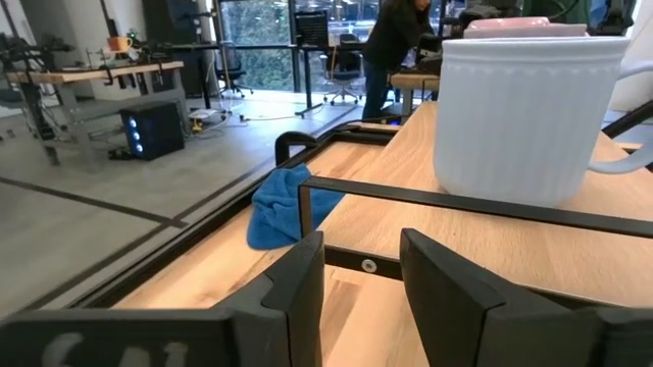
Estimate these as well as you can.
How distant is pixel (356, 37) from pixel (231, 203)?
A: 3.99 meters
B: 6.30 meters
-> A
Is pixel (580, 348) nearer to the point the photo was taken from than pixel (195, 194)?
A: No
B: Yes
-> B
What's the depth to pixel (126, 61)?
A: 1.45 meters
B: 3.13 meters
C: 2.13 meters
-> B
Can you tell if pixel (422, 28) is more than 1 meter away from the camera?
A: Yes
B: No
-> A
